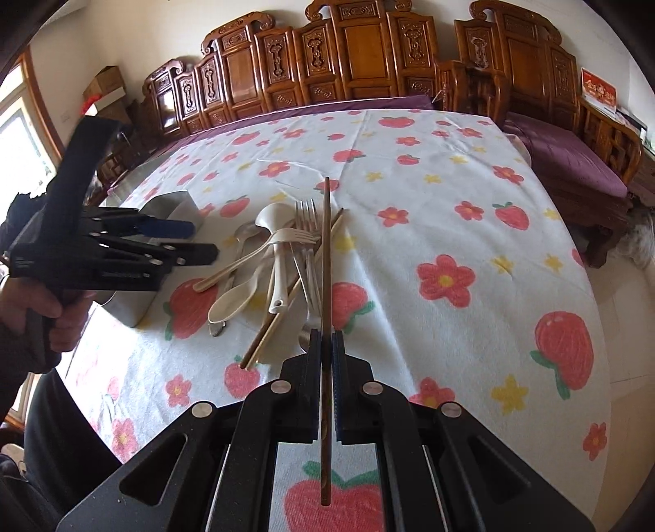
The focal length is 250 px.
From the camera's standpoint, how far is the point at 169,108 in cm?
125.8

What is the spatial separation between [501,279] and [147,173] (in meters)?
1.015

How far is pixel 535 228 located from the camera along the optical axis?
0.220m

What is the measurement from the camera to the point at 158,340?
0.230m

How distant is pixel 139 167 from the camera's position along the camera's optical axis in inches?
31.94

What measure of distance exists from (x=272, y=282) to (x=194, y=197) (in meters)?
0.300

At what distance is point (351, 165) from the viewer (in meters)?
0.359

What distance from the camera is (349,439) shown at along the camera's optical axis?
65 millimetres

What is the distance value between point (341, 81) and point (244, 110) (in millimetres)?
595

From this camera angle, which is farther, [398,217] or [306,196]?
[306,196]

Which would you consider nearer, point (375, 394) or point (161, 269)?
point (375, 394)

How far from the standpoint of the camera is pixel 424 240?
0.794 feet

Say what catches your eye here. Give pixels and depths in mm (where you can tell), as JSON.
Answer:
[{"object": "dark wooden chopstick", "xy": [326, 254]}, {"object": "carved chairs", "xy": [369, 66], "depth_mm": 875}]

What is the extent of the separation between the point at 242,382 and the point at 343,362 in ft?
0.433

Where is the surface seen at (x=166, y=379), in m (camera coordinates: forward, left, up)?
(0.199, 0.159, -0.102)

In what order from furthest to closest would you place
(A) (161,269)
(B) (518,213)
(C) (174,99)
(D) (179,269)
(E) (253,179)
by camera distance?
(C) (174,99)
(E) (253,179)
(D) (179,269)
(B) (518,213)
(A) (161,269)

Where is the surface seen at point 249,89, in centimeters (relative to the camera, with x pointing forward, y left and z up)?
(109.3, 43.0, 105.9)

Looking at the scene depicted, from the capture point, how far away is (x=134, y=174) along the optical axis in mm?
764
